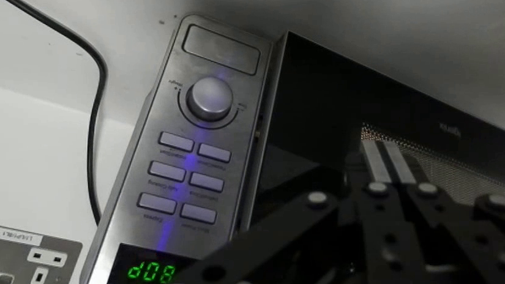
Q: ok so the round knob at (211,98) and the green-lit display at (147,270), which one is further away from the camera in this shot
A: The round knob.
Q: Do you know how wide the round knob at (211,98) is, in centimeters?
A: Approximately 3.2 centimeters.
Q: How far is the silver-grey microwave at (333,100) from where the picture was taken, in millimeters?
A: Approximately 339 millimeters.
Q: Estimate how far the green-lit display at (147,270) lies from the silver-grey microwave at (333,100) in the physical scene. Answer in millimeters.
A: Approximately 182 millimeters.
